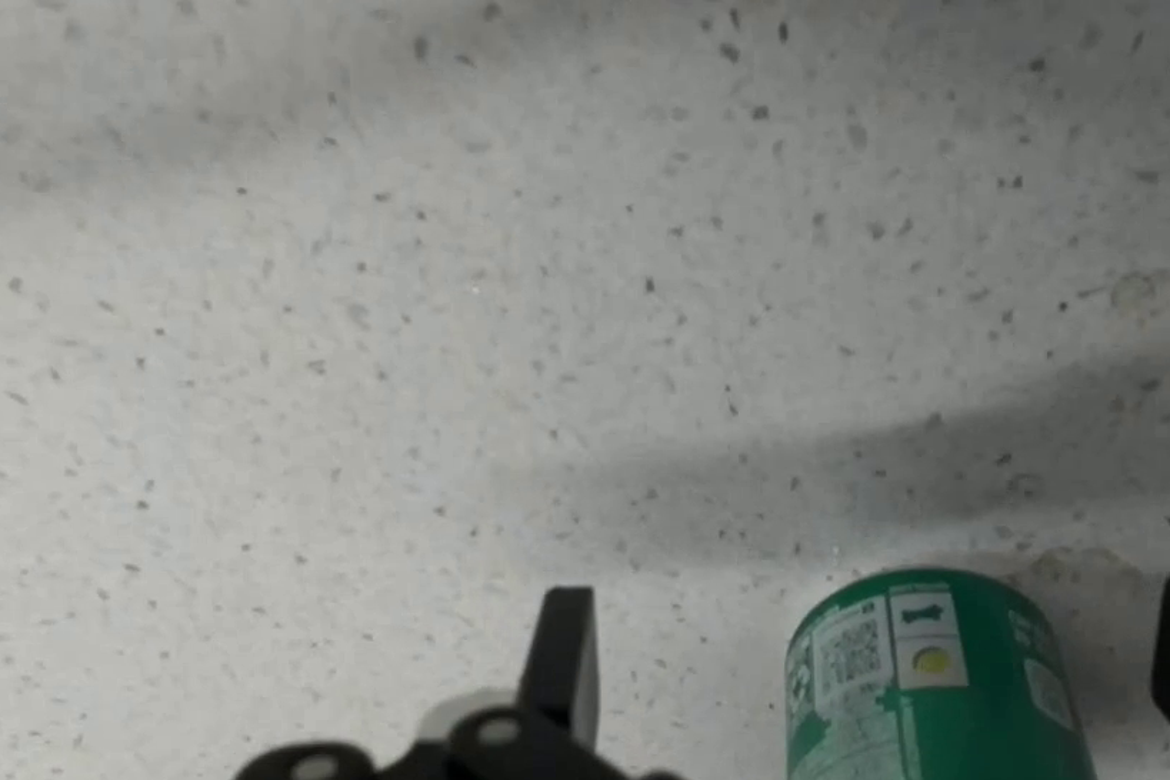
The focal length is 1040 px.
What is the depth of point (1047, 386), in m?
0.186
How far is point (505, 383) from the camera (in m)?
0.193
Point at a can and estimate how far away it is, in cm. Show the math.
Position in the image: (942, 713)
Opposite edges: (786, 720), (1072, 702)
Apparent span = √((1072 − 786)² + (720 − 702)²) = 287 px
Actual span ≈ 5.4 cm
Depth = focal length × actual span / apparent span = 1040 × 5.4 / 287 = 19.6 cm
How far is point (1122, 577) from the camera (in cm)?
21.2
